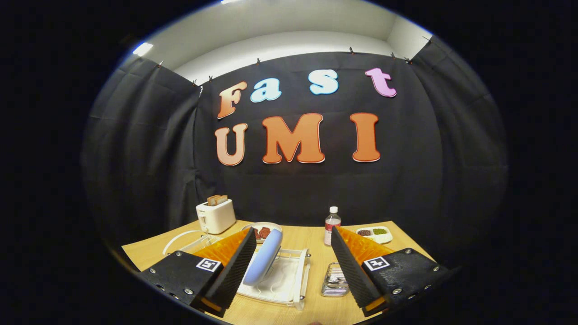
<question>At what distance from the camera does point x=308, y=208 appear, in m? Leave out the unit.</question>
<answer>0.775</answer>
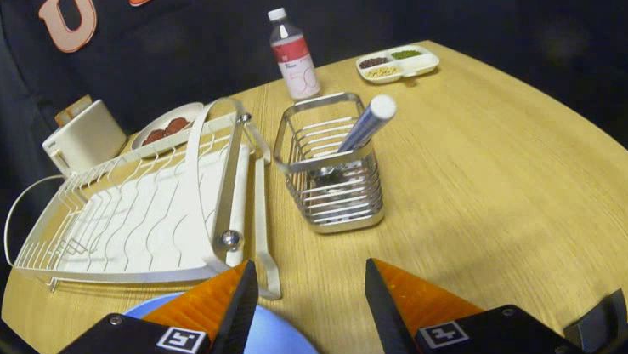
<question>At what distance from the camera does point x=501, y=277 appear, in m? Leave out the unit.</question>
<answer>0.164</answer>
